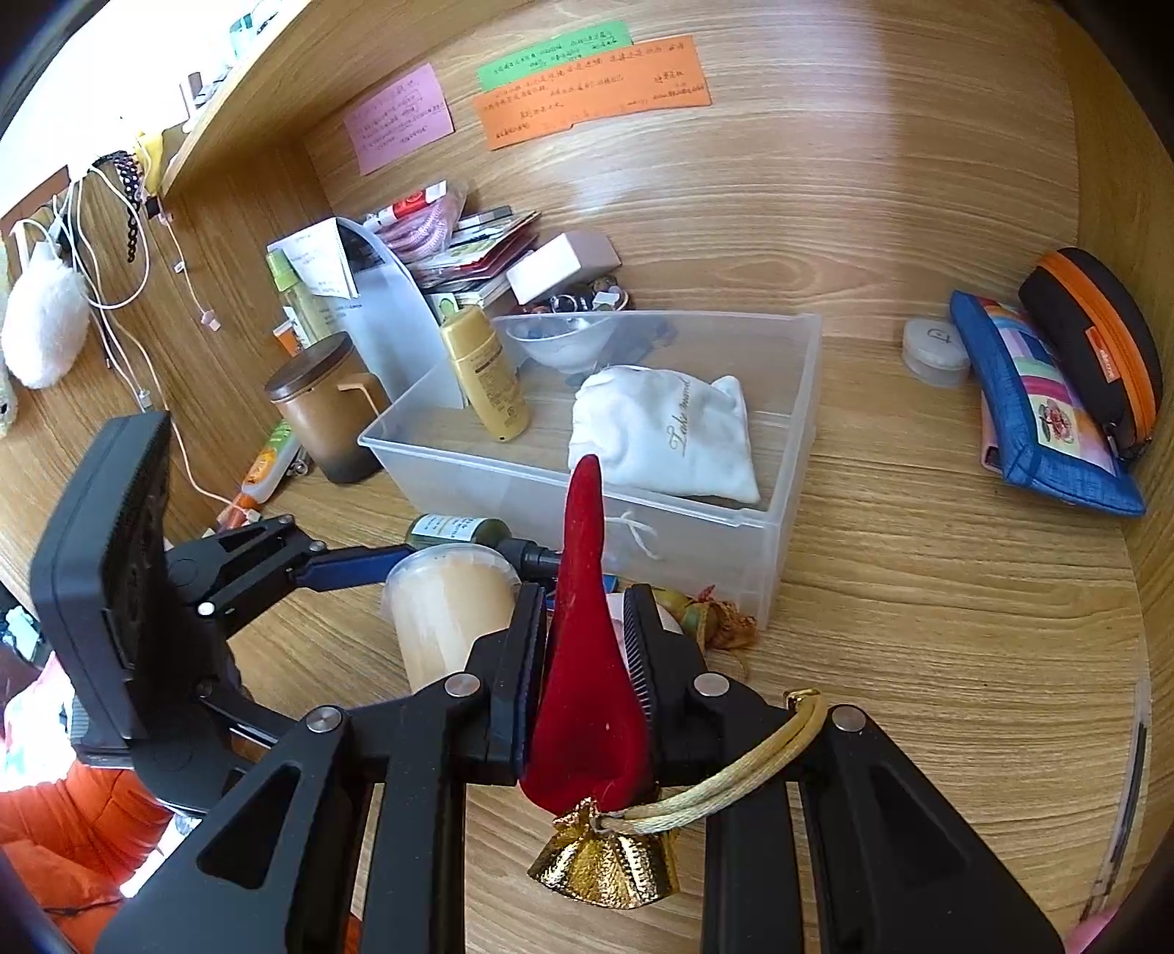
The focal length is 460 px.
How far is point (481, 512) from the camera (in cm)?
25.8
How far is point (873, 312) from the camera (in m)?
0.30
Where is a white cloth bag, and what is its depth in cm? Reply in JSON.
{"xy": [668, 434], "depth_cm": 22.7}
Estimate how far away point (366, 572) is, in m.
0.19
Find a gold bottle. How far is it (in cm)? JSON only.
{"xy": [489, 375], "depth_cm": 31.3}
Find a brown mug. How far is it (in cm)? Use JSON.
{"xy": [323, 412], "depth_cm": 31.9}
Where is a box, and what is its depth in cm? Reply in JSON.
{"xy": [771, 544], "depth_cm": 14.5}
